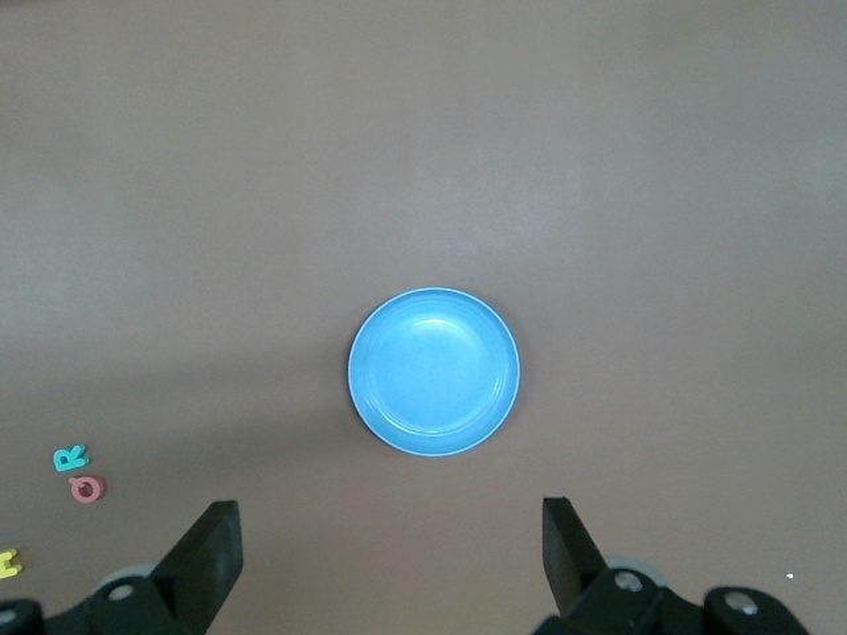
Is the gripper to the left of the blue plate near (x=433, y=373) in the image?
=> Yes.
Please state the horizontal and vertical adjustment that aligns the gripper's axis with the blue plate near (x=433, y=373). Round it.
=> 2 cm right; 6 cm down.
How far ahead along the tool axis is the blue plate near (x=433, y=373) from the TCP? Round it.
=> 44 cm.
